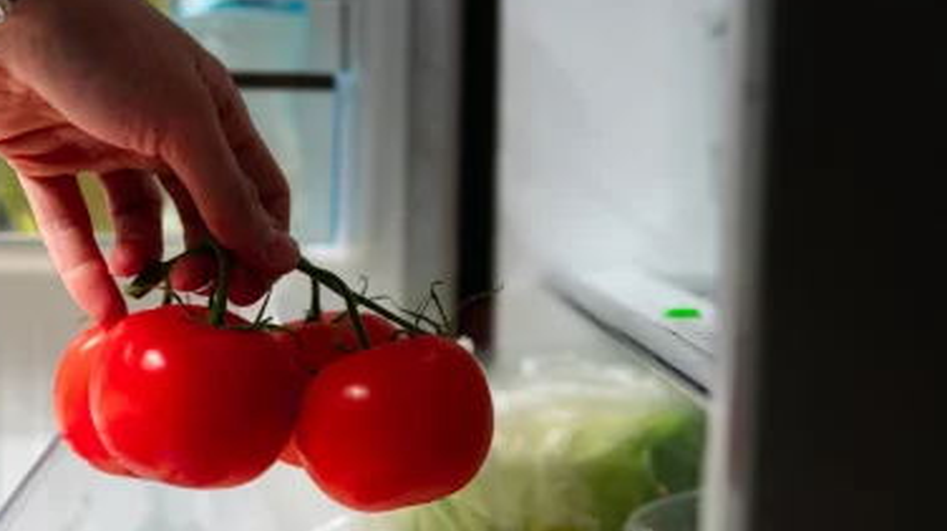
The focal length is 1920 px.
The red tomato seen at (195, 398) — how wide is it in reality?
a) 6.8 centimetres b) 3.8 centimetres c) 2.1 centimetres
a
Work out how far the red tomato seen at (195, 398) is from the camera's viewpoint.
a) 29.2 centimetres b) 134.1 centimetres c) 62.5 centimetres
c
